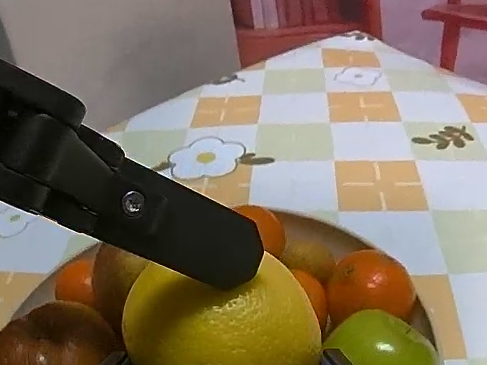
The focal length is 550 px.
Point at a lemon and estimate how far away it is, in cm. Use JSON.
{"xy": [224, 360], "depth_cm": 12.1}
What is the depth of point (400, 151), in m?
0.365
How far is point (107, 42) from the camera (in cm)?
114.2
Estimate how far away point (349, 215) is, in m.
0.318
